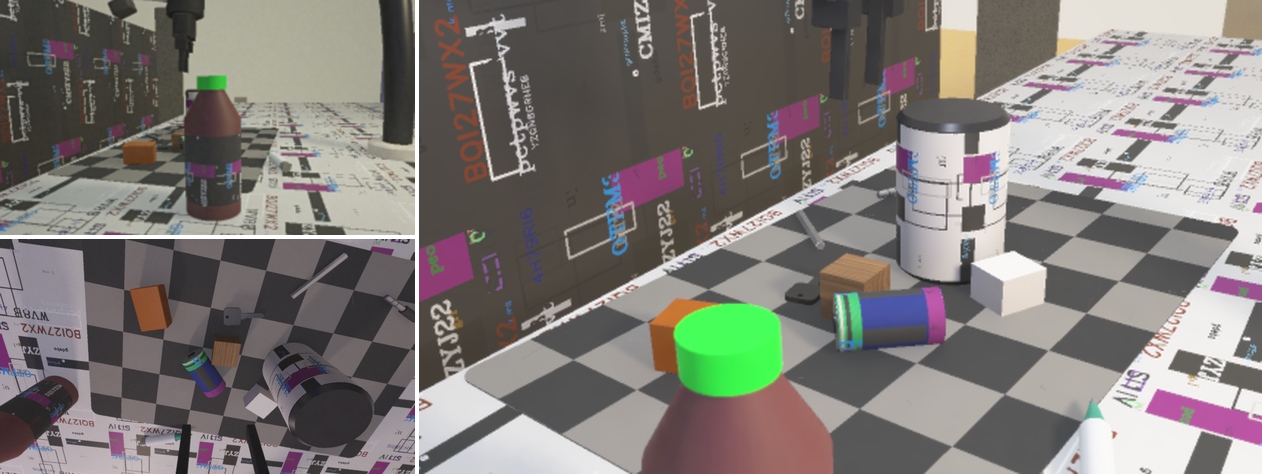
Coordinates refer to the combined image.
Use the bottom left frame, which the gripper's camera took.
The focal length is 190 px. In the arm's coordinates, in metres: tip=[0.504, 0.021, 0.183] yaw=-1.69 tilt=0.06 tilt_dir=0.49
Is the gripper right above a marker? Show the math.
Marker: pixel (160, 439)
Spot straight below the gripper: (216, 361)
Error right in the picture: about -0.085 m
Error up in the picture: about -0.153 m
Picture right, in the arm's axes = (cos(yaw), sin(yaw)) = (cos(-1.69), sin(-1.69)) = (-0.119, -0.993)
Picture up, in the arm's axes = (-sin(yaw), cos(yaw)) = (0.993, -0.119)
Move = error right * picture right + error up * picture up = -0.085 * (-0.119, -0.993) + (-0.153) * (0.993, -0.119) = (-0.142, 0.103) m
Goal = tip + move = (0.504, 0.021) + (-0.142, 0.103) = (0.362, 0.124) m
Distance to move = sqrt((-0.142)^2 + 0.103^2) = 0.175 m
Lined up (within 0.02 m)? 0.175 >= 0.02, so no
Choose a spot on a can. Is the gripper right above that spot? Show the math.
Can: pixel (316, 397)
Spot straight below the gripper: (216, 361)
Error right in the picture: about 0.083 m
Error up in the picture: about 0.005 m, after correcting for the viewing angle (in raw pixels, the point is below the landing spot)
Picture right, in the arm's axes = (cos(yaw), sin(yaw)) = (cos(-1.69), sin(-1.69)) = (-0.119, -0.993)
Picture up, in the arm's axes = (-sin(yaw), cos(yaw)) = (0.993, -0.119)
Move = error right * picture right + error up * picture up = 0.083 * (-0.119, -0.993) + 0.005 * (0.993, -0.119) = (-0.005, -0.083) m
Goal = tip + move = (0.504, 0.021) + (-0.005, -0.083) = (0.499, -0.062) m
Distance to move = sqrt((-0.005)^2 + (-0.083)^2) = 0.083 m
Lined up (within 0.02 m)? 0.083 >= 0.02, so no
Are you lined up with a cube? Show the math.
Cube: pixel (225, 350)
Spot straight below the gripper: (216, 361)
Error right in the picture: about 0.011 m
Error up in the picture: about 0.014 m
Picture right, in the arm's axes = (cos(yaw), sin(yaw)) = (cos(-1.69), sin(-1.69)) = (-0.119, -0.993)
Picture up, in the arm's axes = (-sin(yaw), cos(yaw)) = (0.993, -0.119)
Move = error right * picture right + error up * picture up = 0.011 * (-0.119, -0.993) + 0.014 * (0.993, -0.119) = (0.013, -0.013) m
Goal = tip + move = (0.504, 0.021) + (0.013, -0.013) = (0.517, 0.008) m
Distance to move = sqrt(0.013^2 + (-0.013)^2) = 0.018 m
Lined up (within 0.02 m)? 0.018 < 0.02, so yes
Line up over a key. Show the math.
Key: pixel (237, 315)
Spot straight below the gripper: (216, 361)
Error right in the picture: about 0.026 m
Error up in the picture: about 0.050 m
Picture right, in the arm's axes = (cos(yaw), sin(yaw)) = (cos(-1.69), sin(-1.69)) = (-0.119, -0.993)
Picture up, in the arm's axes = (-sin(yaw), cos(yaw)) = (0.993, -0.119)
Move = error right * picture right + error up * picture up = 0.026 * (-0.119, -0.993) + 0.050 * (0.993, -0.119) = (0.047, -0.032) m
Goal = tip + move = (0.504, 0.021) + (0.047, -0.032) = (0.551, -0.011) m
Distance to move = sqrt(0.047^2 + (-0.032)^2) = 0.057 m
Lined up to begin with (within 0.02 m)? 0.057 >= 0.02, so no
